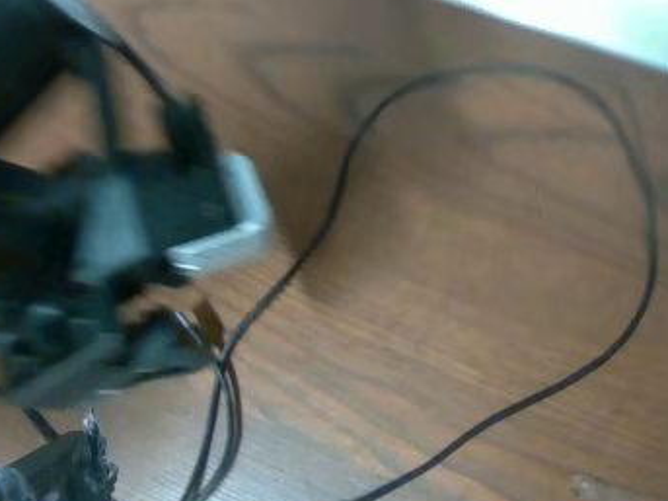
The camera is separated from the point at (x=446, y=90) by nineteen inches.
From where the picture was taken, the point at (x=657, y=431) is about sixteen inches away.
The real-world distance between the point at (x=524, y=353) and the point at (x=657, y=431) is approximately four inches.
The distance from the point at (x=446, y=90) to the point at (x=614, y=342) is nine inches.
The estimated distance from the point at (x=314, y=192) to the point at (x=567, y=77) is eight inches.
In camera coordinates, the point at (x=269, y=418) has a depth of eighteen inches.
Seen from the camera, the point at (x=314, y=192) lies at a depth of nineteen inches.
In camera coordinates, the point at (x=567, y=77) has a depth of eighteen inches.
